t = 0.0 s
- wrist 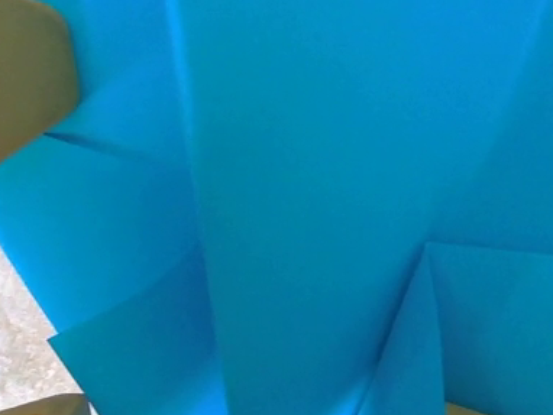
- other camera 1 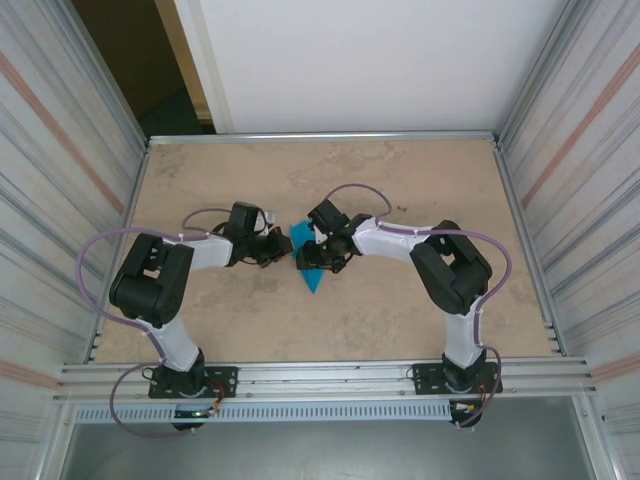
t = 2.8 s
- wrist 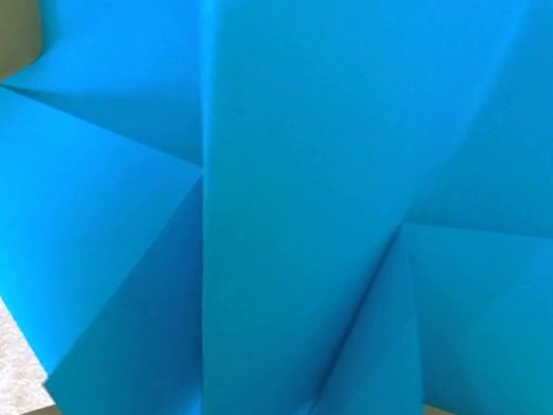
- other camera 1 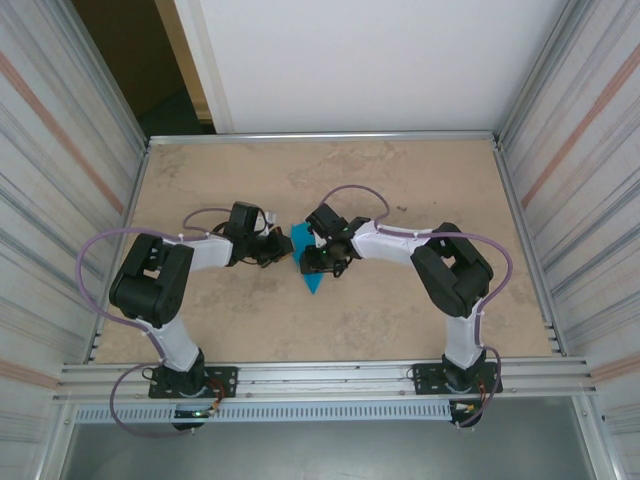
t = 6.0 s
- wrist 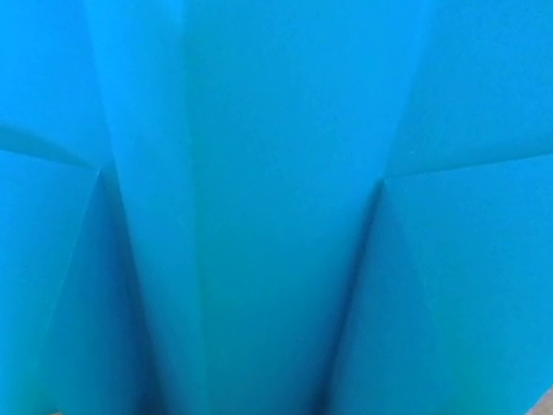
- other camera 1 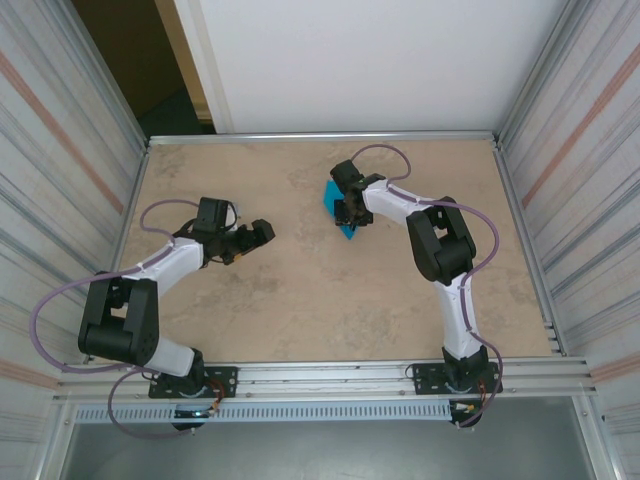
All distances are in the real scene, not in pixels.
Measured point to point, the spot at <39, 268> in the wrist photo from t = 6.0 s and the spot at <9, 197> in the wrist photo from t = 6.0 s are 10 mm apart.
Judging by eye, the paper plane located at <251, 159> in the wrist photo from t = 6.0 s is 56 mm from the camera.
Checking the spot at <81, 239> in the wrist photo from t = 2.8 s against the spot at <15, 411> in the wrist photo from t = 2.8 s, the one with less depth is the spot at <81, 239> in the wrist photo from t = 2.8 s.
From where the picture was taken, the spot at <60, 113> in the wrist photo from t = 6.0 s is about 66 mm away.
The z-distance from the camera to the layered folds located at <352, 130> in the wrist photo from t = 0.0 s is 80 mm.
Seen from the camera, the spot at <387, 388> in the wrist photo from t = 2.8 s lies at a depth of 68 mm.
